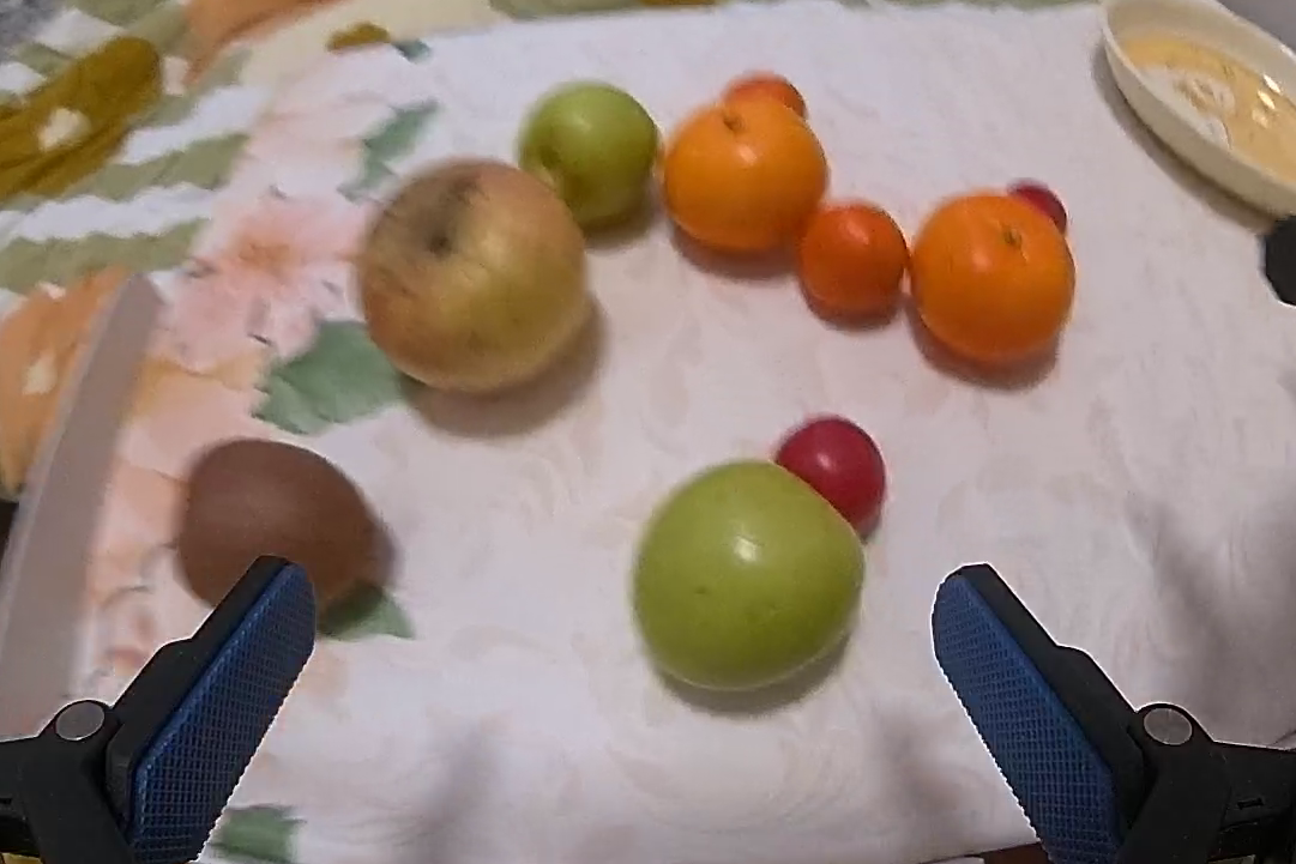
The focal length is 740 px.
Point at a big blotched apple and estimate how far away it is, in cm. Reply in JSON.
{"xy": [476, 257], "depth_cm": 19.6}
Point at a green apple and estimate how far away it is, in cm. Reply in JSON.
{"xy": [749, 571], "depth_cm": 14.9}
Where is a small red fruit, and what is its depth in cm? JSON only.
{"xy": [829, 451], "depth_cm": 18.9}
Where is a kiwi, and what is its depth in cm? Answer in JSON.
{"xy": [257, 494], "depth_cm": 17.8}
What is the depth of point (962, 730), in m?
0.16
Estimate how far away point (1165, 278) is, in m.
0.24
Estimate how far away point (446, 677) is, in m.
0.18
